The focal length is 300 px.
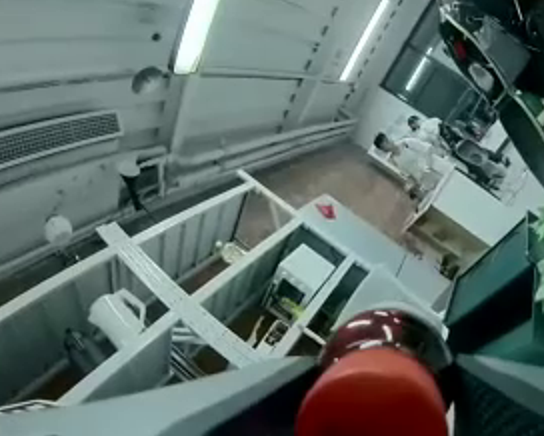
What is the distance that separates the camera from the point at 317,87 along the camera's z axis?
12.129 feet

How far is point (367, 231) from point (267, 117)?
2.192 metres

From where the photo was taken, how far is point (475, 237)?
7.424ft

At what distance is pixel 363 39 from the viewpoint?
3.283m

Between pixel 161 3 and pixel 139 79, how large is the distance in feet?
2.009

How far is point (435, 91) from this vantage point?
12.672 feet

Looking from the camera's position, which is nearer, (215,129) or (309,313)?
(309,313)

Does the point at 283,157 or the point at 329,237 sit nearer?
the point at 329,237

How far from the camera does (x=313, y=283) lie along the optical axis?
1.673 m

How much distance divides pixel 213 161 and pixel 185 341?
1.908 metres

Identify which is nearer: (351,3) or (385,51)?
(351,3)

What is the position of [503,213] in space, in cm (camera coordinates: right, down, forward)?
(206.2, -3.1, 218.3)

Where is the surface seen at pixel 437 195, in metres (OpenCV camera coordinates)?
(1.440, -0.204, 2.383)

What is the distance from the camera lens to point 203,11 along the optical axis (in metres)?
1.642

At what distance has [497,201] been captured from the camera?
2220 millimetres

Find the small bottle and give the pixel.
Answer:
[371, 429]

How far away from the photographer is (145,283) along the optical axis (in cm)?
133.6

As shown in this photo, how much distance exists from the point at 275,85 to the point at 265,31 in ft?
2.582
